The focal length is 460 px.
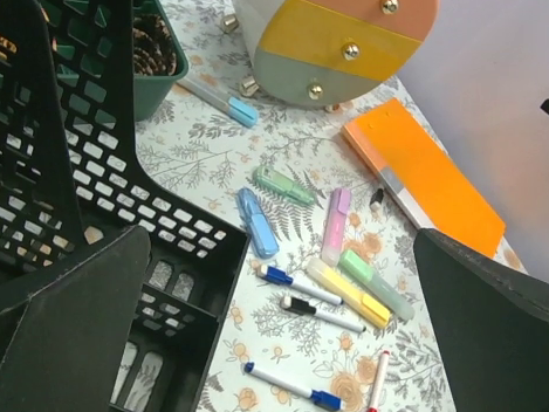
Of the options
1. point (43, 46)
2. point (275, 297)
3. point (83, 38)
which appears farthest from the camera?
point (275, 297)

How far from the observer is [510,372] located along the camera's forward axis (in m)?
0.09

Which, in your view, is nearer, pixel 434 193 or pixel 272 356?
pixel 272 356

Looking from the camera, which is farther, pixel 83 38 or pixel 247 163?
pixel 247 163

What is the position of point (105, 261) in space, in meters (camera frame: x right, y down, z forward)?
(-0.043, 0.014, 0.118)

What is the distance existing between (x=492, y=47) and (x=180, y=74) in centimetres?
61.0

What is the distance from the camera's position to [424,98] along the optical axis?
36.07 inches

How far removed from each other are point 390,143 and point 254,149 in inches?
10.11

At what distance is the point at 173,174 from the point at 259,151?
13.1 cm

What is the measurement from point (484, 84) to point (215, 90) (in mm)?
525

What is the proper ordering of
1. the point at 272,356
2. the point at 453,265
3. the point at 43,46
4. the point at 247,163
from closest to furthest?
the point at 453,265 → the point at 43,46 → the point at 272,356 → the point at 247,163

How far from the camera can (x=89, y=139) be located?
1.176 ft

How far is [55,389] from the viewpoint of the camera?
94 mm

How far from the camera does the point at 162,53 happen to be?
19.38 inches

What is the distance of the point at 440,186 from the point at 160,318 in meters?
0.54

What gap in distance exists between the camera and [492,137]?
0.83 m

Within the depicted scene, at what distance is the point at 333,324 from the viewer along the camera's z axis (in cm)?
51.9

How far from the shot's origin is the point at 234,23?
665 millimetres

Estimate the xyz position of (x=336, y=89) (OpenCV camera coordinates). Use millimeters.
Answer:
(88, -165, 643)

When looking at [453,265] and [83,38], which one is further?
[83,38]

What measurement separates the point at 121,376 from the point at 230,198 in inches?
8.80

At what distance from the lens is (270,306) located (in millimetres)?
489

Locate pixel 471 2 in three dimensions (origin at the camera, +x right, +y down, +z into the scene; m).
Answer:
(0.362, -0.373, 0.810)
